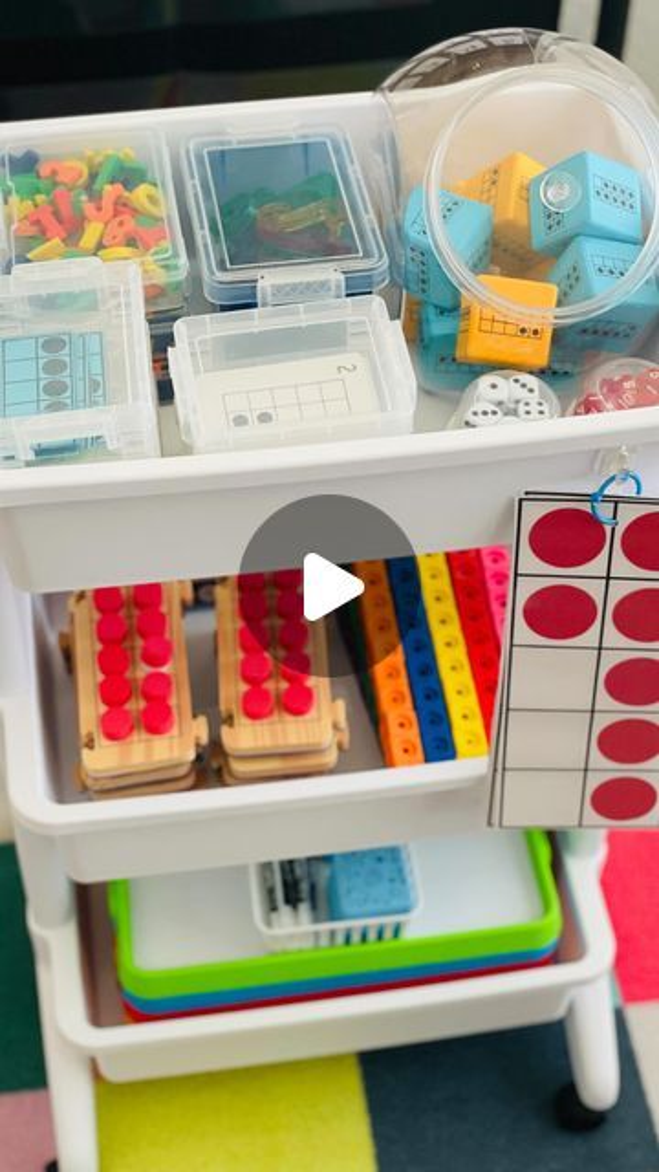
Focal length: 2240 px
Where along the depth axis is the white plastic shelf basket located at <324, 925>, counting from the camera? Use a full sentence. From the viewpoint of this photo, the white plastic shelf basket located at <324, 925> is 4.9ft away.
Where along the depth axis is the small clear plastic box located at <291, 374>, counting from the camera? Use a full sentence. In camera coordinates, the small clear plastic box located at <291, 374> has a depth of 4.0ft.
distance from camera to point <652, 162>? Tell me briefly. Along the camera's viewing axis, point <652, 162> is 4.1ft out.
